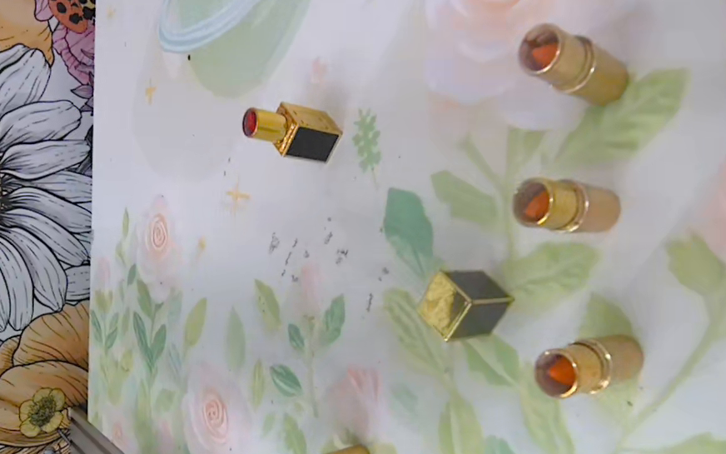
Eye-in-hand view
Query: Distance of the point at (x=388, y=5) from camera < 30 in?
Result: yes
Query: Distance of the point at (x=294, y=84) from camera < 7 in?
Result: no
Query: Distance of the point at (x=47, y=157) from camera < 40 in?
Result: yes
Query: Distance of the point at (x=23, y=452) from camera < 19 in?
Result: no
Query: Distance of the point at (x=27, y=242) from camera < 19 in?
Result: no
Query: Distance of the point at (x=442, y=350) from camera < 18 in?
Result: yes
